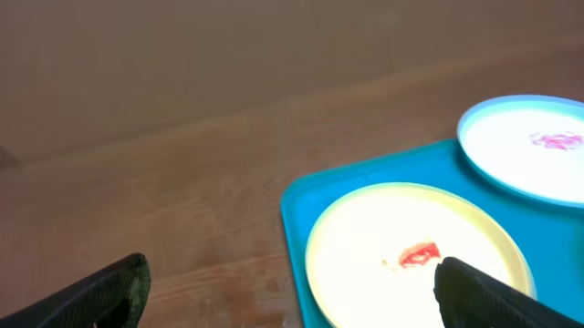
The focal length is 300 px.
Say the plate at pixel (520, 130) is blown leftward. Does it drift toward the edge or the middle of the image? the middle
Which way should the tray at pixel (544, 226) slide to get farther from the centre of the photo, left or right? right
